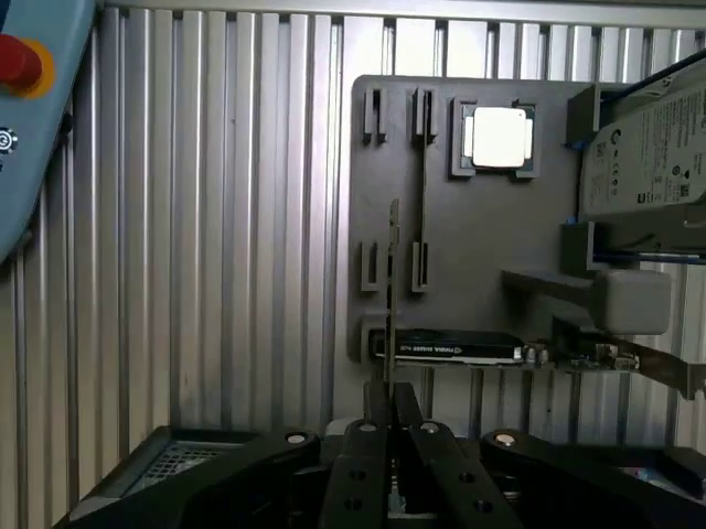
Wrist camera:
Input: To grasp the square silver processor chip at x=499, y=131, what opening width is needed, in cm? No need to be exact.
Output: Around 5 centimetres
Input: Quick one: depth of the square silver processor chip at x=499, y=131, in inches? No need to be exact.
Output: Around 12 inches
